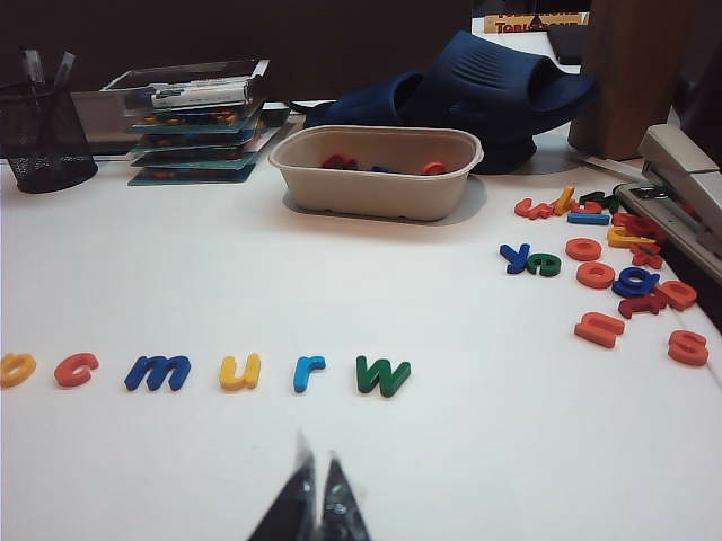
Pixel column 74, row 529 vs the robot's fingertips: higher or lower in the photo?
lower
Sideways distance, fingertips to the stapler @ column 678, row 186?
right by 9.3 in
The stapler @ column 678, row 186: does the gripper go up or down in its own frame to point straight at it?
down
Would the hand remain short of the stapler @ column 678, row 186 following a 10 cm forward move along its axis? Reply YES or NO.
YES
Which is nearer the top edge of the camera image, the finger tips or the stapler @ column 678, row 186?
the stapler @ column 678, row 186
